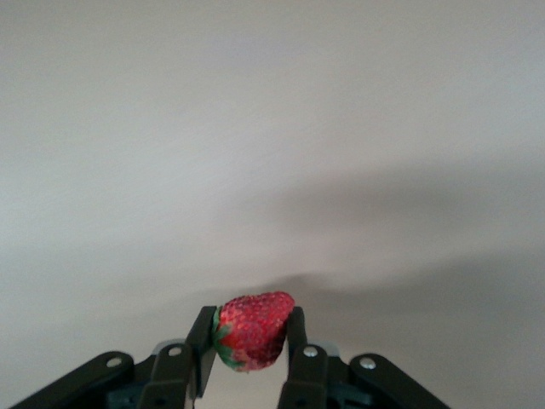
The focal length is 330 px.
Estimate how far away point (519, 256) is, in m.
0.18
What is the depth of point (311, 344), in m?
0.12
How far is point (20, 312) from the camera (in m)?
0.22
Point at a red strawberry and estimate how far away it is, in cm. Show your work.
Location: (249, 331)
Edges: (250, 295), (260, 368)
Span in pixels = √((260 - 250)² + (368 - 295)²) = 74 px
Actual span ≈ 2.9 cm
Distance = focal length · actual span / span in pixels = 330 · 2.9 / 74 = 12.9 cm
